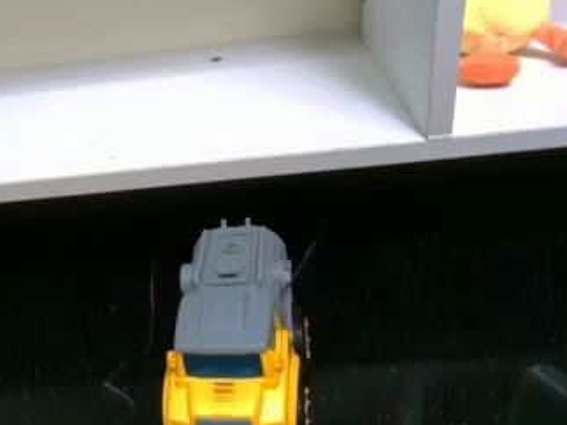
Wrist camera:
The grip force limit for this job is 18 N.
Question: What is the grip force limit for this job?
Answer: 18 N

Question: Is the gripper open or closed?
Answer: Can't tell, no gripper is visible.

Question: Camera-to-spot at pixel column 299, row 71 range?
Answer: 16in

Question: Is the toy truck at column 234, row 350 at a shallower depth than the spot at pixel column 64, row 76?
Answer: yes

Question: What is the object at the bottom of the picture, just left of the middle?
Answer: It is a yellow and grey toy truck.

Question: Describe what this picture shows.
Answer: A yellow and grey toy truck sits on a dark surface below a white shelf, with part of a yellow and orange soft toy at the top right.

